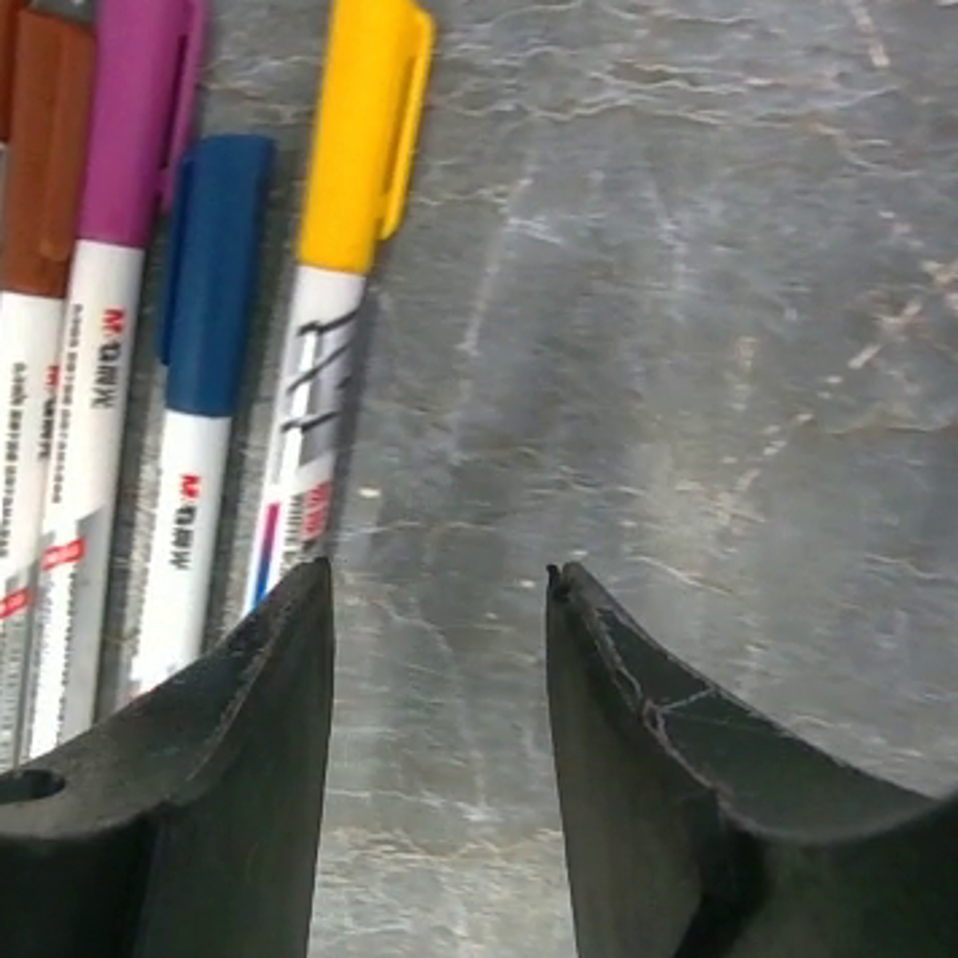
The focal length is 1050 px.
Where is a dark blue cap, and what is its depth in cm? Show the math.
Pixel: (227, 168)
Edges: (195, 412), (228, 136)
Size in the image = √((228 - 195)² + (412 - 136)²) = 278 px
Physical size ≈ 4.0 cm
Depth = focal length × physical size / size in the image = 1050 × 4.0 / 278 = 15.1 cm
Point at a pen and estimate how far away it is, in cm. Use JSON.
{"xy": [383, 33], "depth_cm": 14.7}
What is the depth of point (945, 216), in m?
0.156
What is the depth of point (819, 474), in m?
0.164
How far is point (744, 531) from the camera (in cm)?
16.6
